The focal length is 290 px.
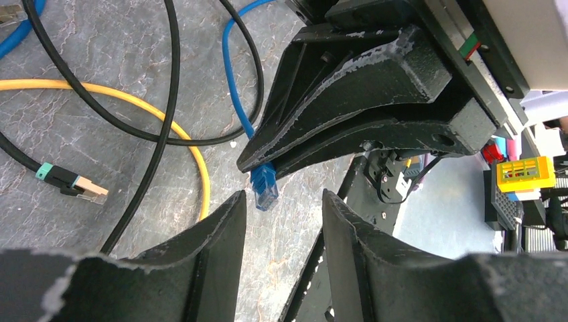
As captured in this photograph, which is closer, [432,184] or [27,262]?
[27,262]

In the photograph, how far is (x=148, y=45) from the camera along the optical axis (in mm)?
261

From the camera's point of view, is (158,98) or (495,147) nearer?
(158,98)

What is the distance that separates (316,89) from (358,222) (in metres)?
0.053

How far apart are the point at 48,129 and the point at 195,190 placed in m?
0.116

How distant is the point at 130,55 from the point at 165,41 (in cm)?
3.7

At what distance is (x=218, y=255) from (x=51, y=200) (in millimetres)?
186

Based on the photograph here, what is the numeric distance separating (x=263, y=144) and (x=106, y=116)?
0.138 metres

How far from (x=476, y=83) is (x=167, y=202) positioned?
235 mm

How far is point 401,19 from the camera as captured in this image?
3.28 inches

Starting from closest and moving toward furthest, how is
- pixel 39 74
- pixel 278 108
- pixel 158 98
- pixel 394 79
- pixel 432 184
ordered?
pixel 394 79 < pixel 278 108 < pixel 39 74 < pixel 158 98 < pixel 432 184

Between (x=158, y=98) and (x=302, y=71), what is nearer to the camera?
(x=302, y=71)

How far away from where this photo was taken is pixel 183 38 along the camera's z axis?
11.21 inches

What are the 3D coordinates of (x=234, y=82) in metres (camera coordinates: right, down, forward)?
(-0.057, -0.084, 0.304)

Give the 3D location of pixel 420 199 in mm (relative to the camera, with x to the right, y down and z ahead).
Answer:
(239, 67, 523)

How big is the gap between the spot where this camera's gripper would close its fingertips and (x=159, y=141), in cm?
13.8

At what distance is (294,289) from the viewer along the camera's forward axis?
31.7 centimetres

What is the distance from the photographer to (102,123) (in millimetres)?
228

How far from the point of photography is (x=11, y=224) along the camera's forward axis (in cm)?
18.5

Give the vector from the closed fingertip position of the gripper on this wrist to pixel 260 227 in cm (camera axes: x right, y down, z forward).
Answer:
(-2.8, 5.0, 15.3)

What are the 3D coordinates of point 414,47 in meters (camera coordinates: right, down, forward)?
(0.035, -0.032, 0.080)

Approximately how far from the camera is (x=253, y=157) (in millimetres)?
161

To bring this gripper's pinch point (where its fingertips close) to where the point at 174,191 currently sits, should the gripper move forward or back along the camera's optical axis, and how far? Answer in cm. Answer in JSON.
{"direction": "forward", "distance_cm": 10.4}

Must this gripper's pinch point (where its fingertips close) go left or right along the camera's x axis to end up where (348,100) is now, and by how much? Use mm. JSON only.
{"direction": "right", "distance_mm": 25}

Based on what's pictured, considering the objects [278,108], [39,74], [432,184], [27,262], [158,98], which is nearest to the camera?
[27,262]

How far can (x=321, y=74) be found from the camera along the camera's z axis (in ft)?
0.477

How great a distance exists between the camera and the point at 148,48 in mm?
261
